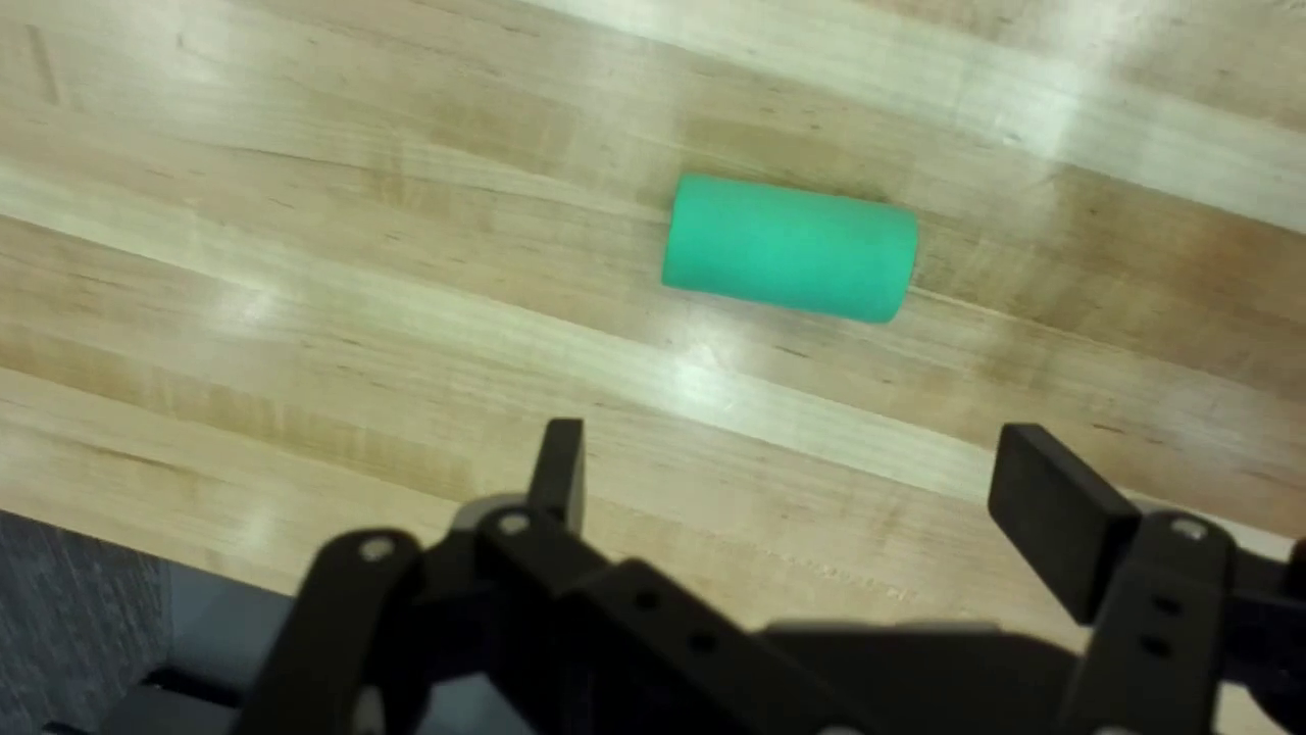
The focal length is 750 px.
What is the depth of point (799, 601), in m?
0.34
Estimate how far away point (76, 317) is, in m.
0.32
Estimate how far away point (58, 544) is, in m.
1.80
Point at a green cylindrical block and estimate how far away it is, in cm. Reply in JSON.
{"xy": [792, 247], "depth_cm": 22.5}
